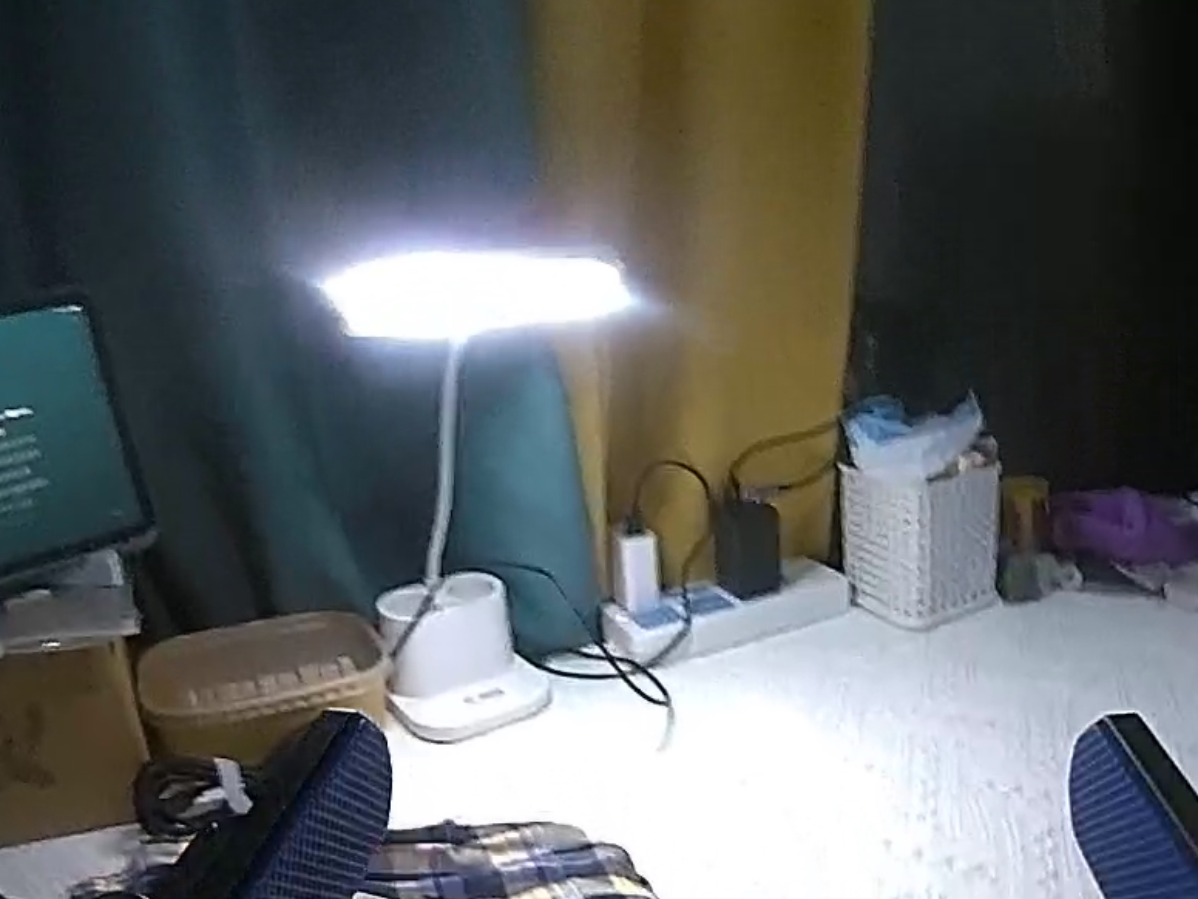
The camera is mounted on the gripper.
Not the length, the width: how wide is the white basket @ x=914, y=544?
12.0 centimetres
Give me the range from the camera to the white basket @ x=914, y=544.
67.9 centimetres
